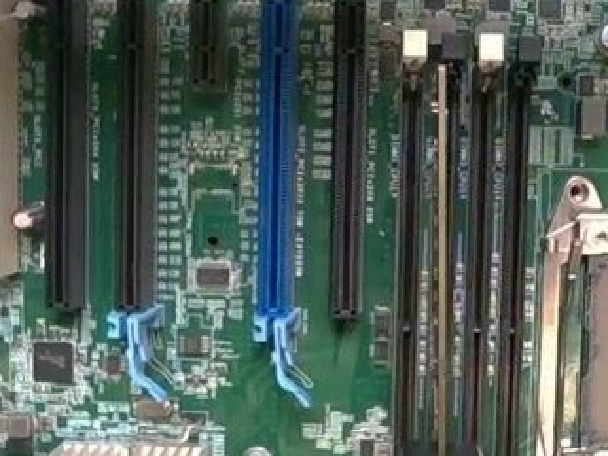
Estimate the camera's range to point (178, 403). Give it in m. 0.233 m.
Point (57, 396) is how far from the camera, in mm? 236 mm.
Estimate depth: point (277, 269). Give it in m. 0.217 m.
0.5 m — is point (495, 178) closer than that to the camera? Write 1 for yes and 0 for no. 1
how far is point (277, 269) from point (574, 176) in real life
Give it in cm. 9.1 cm.
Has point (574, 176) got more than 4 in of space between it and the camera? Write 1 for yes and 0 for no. 1
